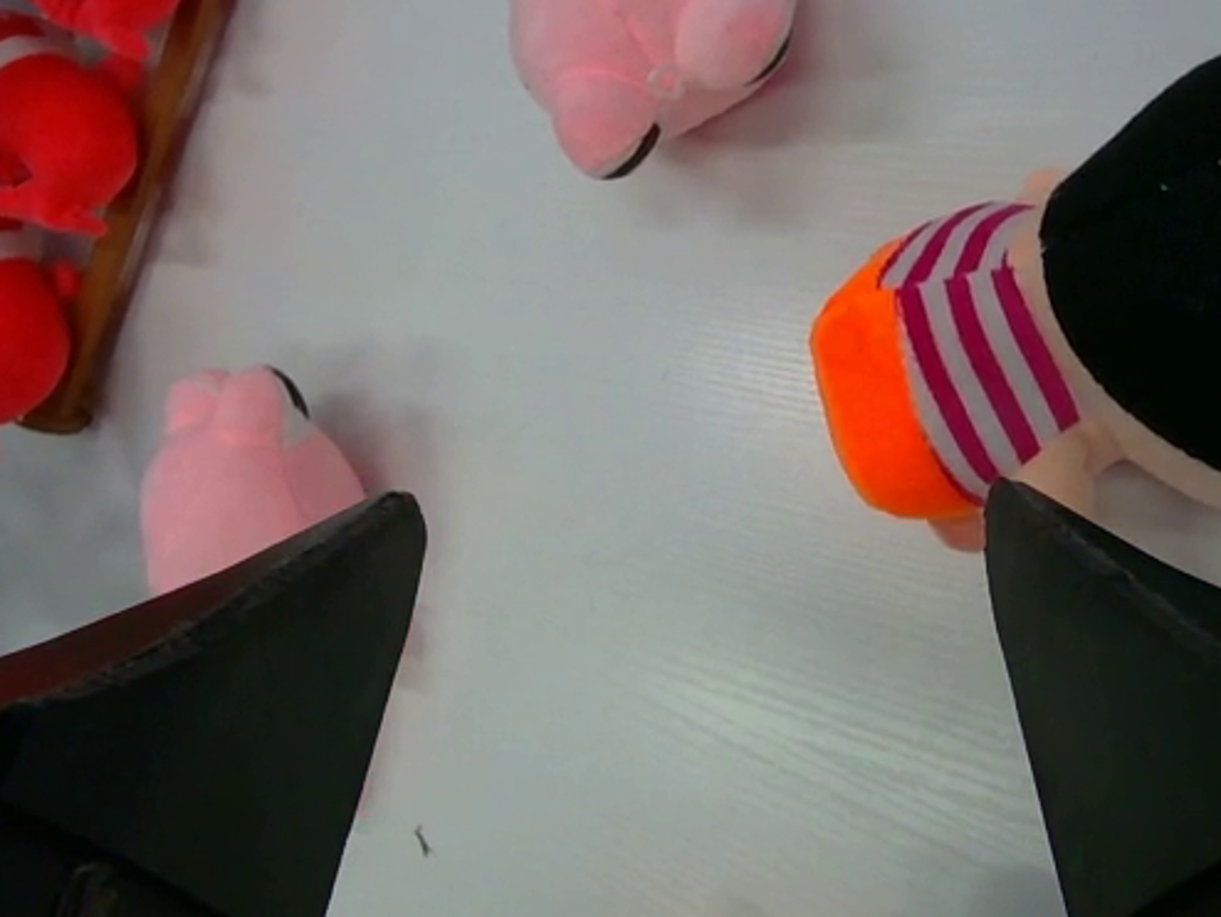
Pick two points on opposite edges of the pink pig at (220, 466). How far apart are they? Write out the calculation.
True size ~ 7.6 cm
Edges: (142, 504), (311, 422)
Size in the image = sqrt((311 - 142)**2 + (504 - 422)**2) = 188 px
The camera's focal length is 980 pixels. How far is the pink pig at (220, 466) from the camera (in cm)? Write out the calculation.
Depth = focal length * true size / size in the image = 980 * 7.6 / 188 = 39.6 cm
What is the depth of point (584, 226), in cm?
40.6
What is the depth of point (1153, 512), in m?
0.274
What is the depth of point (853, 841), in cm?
31.0
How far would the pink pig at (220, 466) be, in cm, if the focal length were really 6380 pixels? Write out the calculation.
Depth = focal length * true size / size in the image = 6380 * 7.6 / 188 = 257.9 cm
